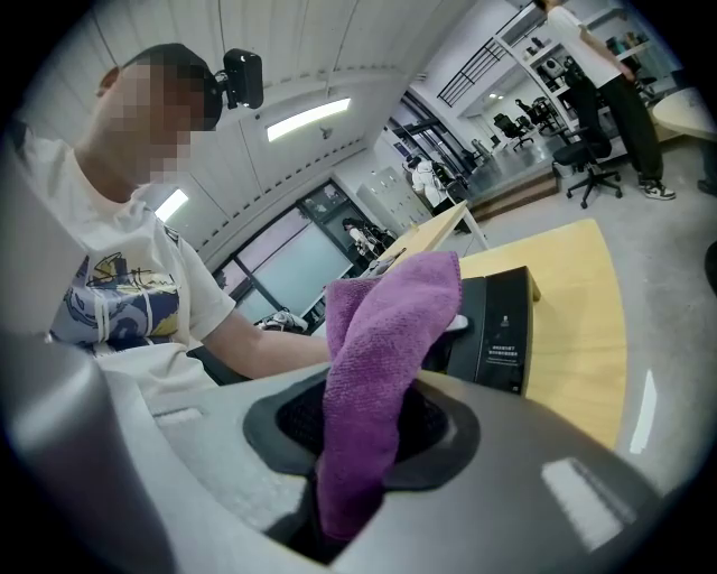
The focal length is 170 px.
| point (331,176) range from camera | 3.22 m. |
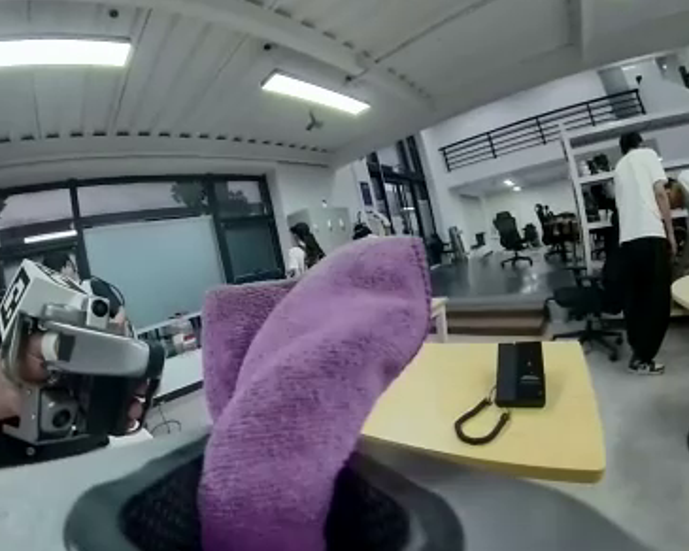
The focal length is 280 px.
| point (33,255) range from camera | 1.73 m. |
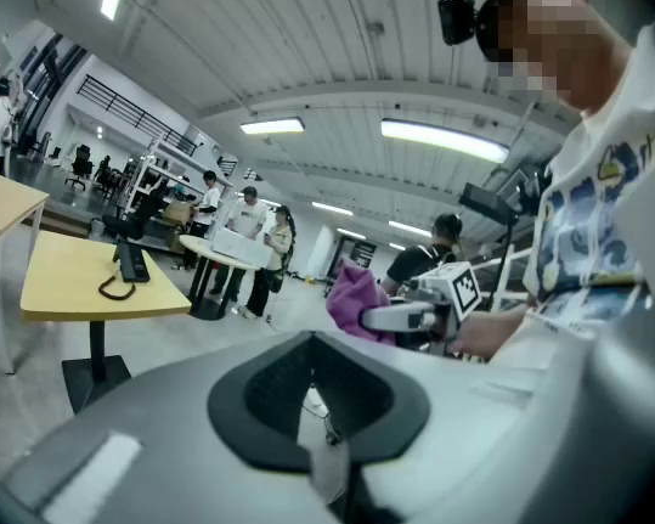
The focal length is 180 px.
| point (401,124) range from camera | 1.33 m. |
